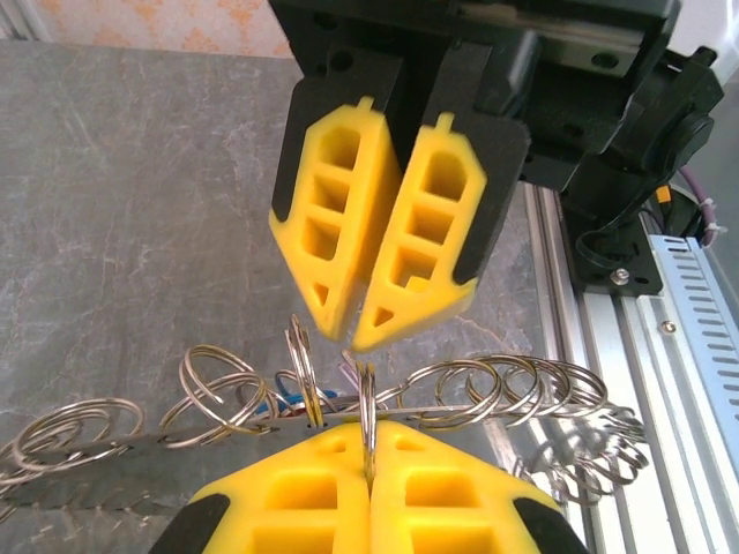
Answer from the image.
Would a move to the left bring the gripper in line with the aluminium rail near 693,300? no
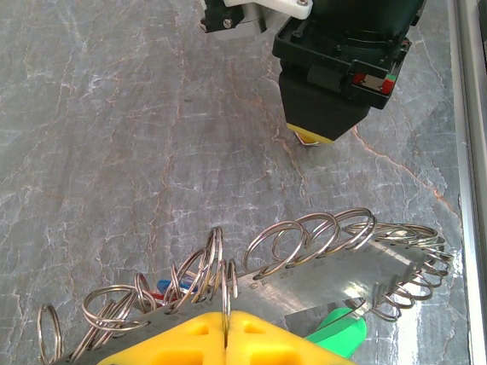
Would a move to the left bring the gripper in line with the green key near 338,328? no
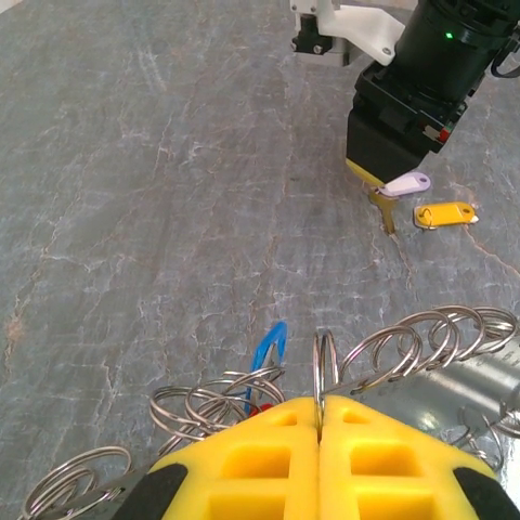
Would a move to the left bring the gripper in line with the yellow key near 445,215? no
